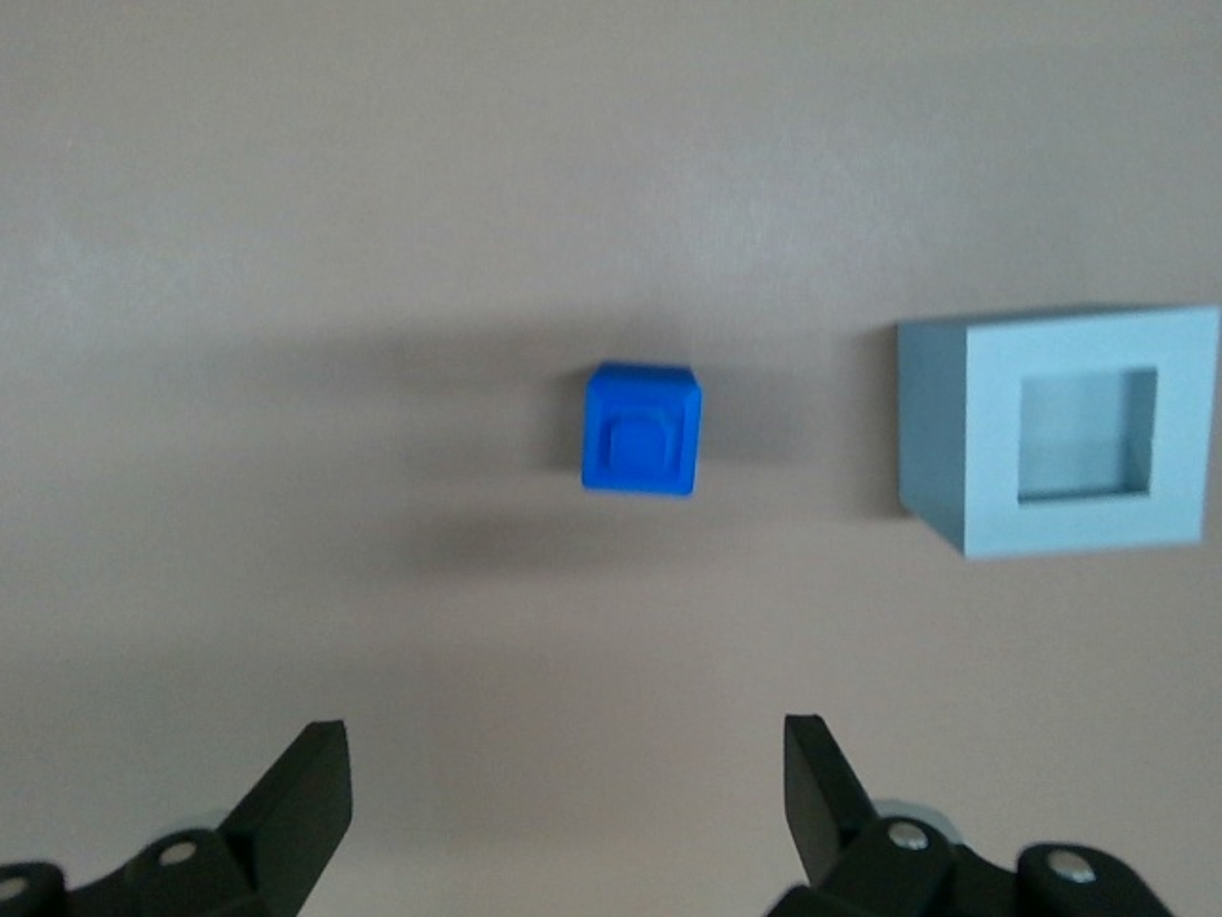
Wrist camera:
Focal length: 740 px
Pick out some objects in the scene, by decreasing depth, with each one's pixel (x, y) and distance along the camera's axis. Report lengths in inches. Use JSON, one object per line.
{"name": "blue cube", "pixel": [642, 423], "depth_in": 11.2}
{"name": "light blue box", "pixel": [1085, 428], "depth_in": 11.0}

